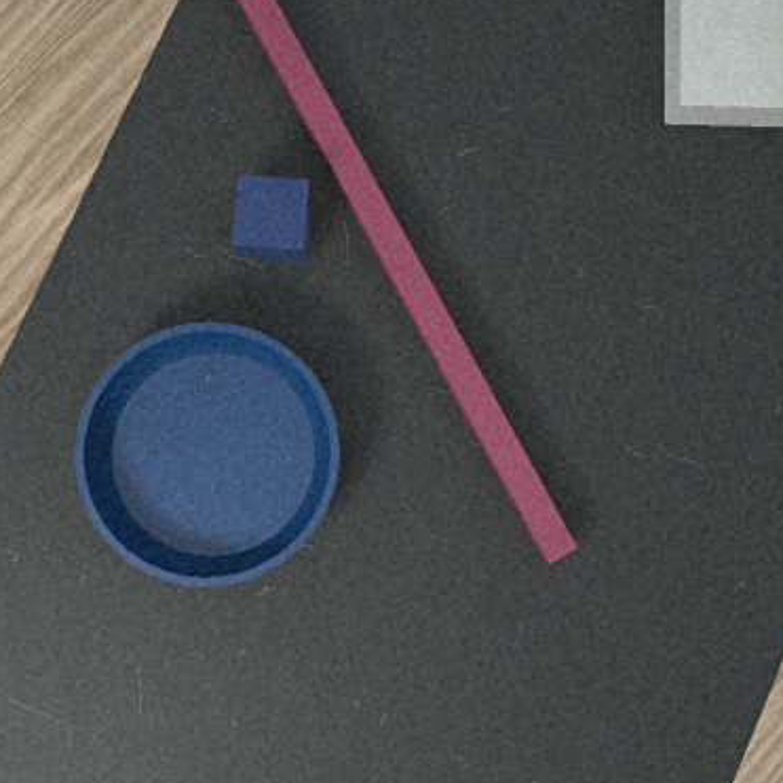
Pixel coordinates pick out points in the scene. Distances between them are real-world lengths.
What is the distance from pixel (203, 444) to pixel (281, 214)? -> 102 millimeters
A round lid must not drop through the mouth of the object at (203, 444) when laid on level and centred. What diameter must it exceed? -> 100 millimeters
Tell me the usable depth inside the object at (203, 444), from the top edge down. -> 19 millimeters
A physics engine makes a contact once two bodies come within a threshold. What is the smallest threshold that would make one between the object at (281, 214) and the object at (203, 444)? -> 32 millimeters
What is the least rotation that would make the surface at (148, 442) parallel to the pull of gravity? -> 90 deg
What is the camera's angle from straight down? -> 4 deg
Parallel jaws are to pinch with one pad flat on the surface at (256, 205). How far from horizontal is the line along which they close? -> 90 deg
